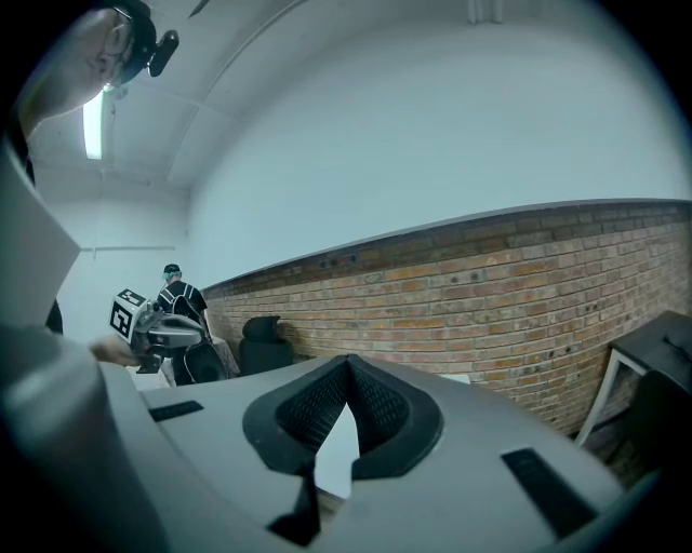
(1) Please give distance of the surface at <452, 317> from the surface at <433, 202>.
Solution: 481 mm
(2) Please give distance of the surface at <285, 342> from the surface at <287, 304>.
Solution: 279 mm
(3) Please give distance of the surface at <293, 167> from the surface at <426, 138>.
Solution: 683 mm
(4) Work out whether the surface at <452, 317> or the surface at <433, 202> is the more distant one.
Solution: the surface at <452, 317>
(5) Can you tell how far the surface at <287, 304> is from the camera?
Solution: 1094 mm
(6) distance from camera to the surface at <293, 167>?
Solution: 793 mm
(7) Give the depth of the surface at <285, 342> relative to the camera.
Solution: 916 mm
